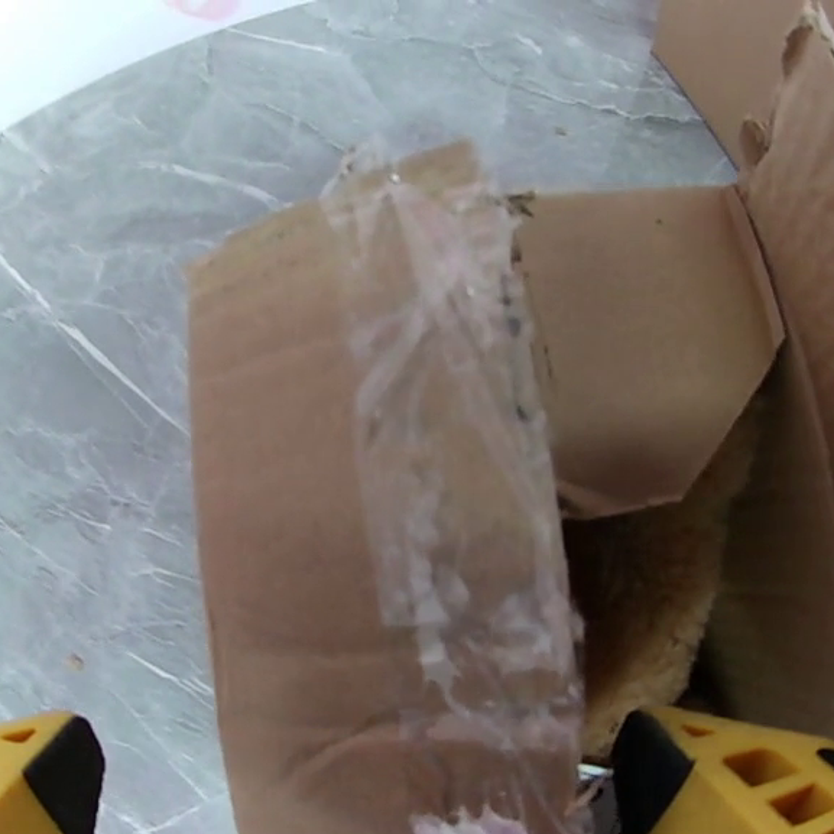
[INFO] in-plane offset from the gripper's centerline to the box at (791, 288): Right by 3.3 in, up by 2.8 in.
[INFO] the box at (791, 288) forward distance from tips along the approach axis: 1.6 in.
